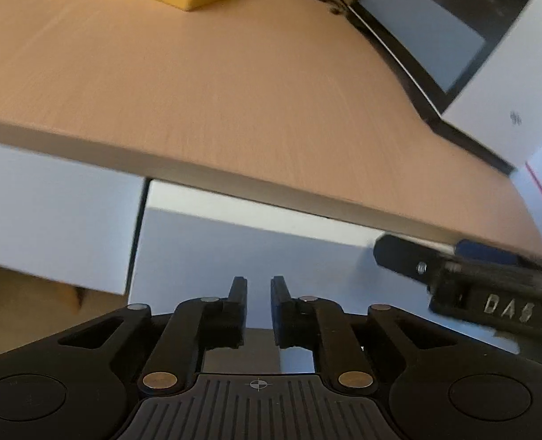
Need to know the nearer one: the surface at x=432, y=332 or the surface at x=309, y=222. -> The surface at x=432, y=332.
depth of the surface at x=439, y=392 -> 55 millimeters.
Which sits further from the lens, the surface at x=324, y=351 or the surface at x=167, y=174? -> The surface at x=167, y=174.
